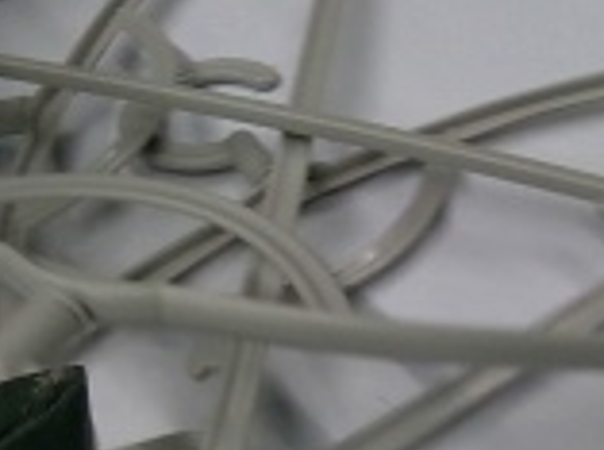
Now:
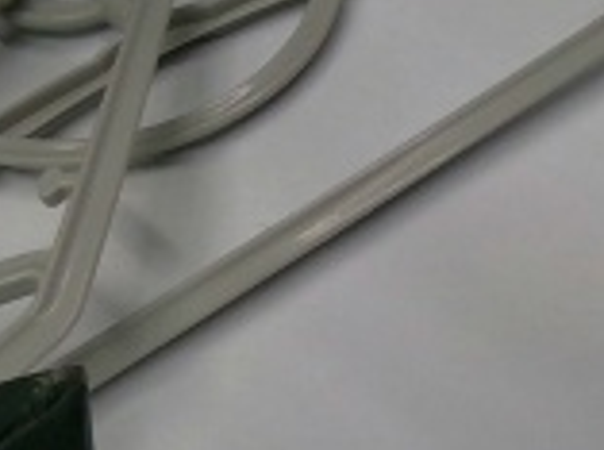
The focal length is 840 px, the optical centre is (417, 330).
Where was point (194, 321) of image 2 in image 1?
out of view
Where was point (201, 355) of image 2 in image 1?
out of view
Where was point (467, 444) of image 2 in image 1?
out of view
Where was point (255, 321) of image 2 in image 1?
out of view
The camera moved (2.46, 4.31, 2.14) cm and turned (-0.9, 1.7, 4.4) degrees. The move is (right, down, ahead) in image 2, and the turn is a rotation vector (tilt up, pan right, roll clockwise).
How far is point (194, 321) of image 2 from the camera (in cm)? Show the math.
Same point in image 1: out of view, so can't triangulate
Depth: about 19.5 cm
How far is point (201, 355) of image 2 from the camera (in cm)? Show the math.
Same point in image 1: out of view, so can't triangulate
Depth: about 19.5 cm
